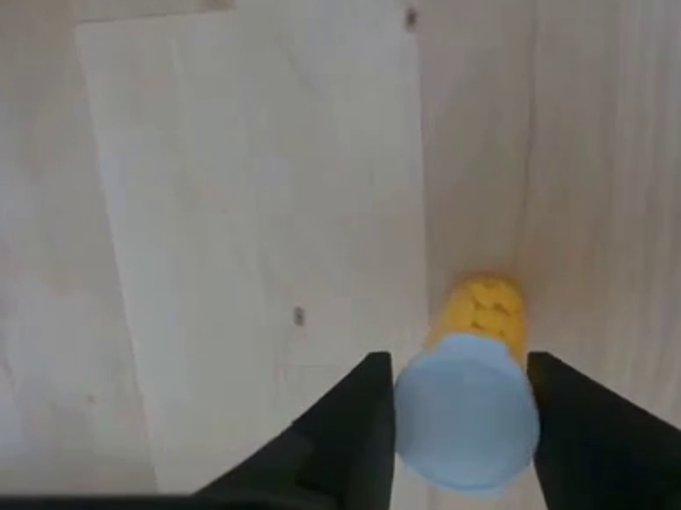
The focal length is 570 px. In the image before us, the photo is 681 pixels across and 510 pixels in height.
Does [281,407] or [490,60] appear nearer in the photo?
[490,60]

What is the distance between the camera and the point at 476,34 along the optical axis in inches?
5.33

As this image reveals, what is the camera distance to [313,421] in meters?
0.077

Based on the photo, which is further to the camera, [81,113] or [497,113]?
[81,113]

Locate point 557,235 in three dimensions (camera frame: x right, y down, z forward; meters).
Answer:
(0.055, -0.005, 0.139)

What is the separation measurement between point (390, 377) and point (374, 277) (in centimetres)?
6.3

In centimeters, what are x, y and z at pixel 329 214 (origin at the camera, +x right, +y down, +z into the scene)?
(-0.3, -1.1, 15.5)

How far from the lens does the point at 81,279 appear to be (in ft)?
0.596

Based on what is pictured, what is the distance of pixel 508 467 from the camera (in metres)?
0.090

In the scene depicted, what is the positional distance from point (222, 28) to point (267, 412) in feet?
0.355

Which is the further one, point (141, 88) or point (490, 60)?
point (141, 88)

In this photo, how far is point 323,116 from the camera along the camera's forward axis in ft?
0.493

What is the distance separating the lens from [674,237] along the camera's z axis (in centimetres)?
13.1

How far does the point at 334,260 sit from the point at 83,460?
115 millimetres

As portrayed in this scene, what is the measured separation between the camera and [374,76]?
0.474 ft

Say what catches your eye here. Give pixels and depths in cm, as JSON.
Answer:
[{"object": "white-capped orange bottle", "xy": [465, 409], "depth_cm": 9.0}]

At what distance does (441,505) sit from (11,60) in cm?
17.7

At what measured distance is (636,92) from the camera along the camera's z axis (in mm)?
128
